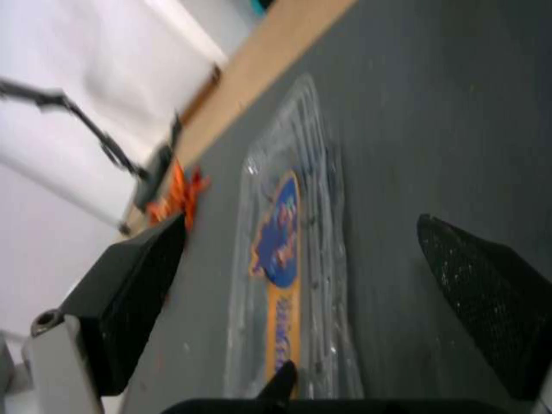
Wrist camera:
**Let me know the depth of the surface at [537, 121]. Use inches. Leave out the unit.**
5.7

**What is the distance between the surface at [537, 121] and the surface at [516, 267], measured point to point in inches? Leave out the unit.**
4.1

**How far is the surface at [266, 56] from where the picture was taken in inches? Leave out the unit.**
18.7

**Estimate how far from the lens the surface at [516, 267] is. Use inches. Leave out the unit.**
3.1

**Less than 5.5 inches between the lens and the surface at [172, 394]?**
Nope.

**What is the depth separation between the surface at [421, 45] and the surface at [230, 96], the farther of the two in inches? Leave out the unit.**
12.4

**How far back from the lens is the surface at [17, 122] in inches? Leave out the unit.**
33.1

**The surface at [17, 122] and the surface at [230, 96]: distance in inches? Leave out the unit.**
30.2

